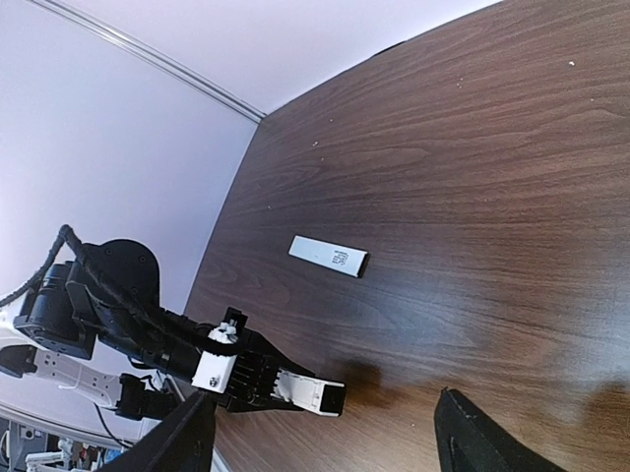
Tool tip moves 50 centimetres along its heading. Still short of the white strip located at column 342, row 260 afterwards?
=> No
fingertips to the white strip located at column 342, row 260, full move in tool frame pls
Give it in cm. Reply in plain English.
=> Move 2.3 centimetres right, 9.3 centimetres down and 27.5 centimetres forward.
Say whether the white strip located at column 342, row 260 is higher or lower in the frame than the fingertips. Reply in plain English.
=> The white strip located at column 342, row 260 is higher in the frame.
